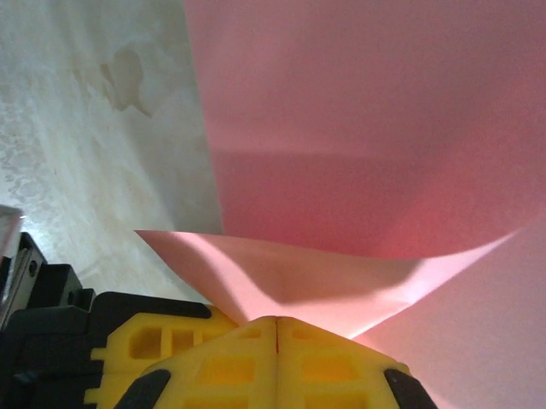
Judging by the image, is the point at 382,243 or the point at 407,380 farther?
the point at 382,243

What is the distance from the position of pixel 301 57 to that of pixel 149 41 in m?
0.072

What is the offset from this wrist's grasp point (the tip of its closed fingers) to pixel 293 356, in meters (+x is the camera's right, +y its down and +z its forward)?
(0.003, -0.005, -0.024)

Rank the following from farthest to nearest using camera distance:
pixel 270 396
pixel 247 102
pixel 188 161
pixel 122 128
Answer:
pixel 122 128 → pixel 188 161 → pixel 247 102 → pixel 270 396

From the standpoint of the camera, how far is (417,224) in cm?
7.5

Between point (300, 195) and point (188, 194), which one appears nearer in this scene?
point (300, 195)

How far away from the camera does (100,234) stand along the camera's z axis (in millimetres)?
229

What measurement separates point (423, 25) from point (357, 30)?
14mm

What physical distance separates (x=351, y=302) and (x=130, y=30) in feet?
0.427

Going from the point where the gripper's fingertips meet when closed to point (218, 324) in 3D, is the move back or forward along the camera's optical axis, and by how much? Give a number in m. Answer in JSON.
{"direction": "forward", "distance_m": 0.026}

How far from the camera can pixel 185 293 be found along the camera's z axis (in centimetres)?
16.5

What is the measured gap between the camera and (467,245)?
69mm

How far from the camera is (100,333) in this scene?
0.329 ft

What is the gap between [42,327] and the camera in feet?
0.316

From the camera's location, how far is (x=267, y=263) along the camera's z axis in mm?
89

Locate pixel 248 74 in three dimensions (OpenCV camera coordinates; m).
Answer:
(-0.007, -0.039, 0.096)

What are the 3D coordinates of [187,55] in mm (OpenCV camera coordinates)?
(-29, -52, 113)

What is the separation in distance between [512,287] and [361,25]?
0.062 metres

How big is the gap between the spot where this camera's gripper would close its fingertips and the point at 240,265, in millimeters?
22

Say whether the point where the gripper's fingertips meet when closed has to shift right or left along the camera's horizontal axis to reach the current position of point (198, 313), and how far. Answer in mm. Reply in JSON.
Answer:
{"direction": "left", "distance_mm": 27}

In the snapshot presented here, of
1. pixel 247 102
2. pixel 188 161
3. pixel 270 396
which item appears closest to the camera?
pixel 270 396

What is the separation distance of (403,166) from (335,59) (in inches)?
1.15

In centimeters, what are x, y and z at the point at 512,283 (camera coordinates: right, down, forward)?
(4.7, 1.5, 6.6)

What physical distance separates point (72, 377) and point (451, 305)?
10.1cm

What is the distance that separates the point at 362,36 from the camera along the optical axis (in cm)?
7.2

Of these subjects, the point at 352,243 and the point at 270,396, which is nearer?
the point at 270,396

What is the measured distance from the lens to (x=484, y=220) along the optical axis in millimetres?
66
